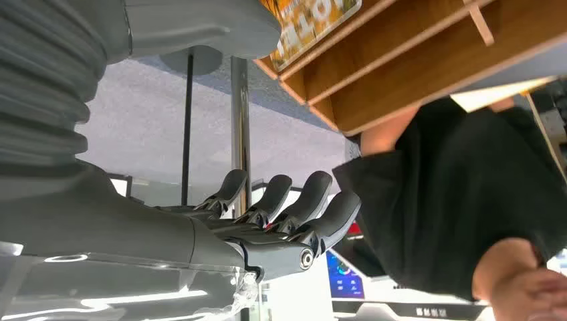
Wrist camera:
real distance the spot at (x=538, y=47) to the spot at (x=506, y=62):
11 millimeters.
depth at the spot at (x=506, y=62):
122 millimeters.
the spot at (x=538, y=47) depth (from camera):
115 millimeters.
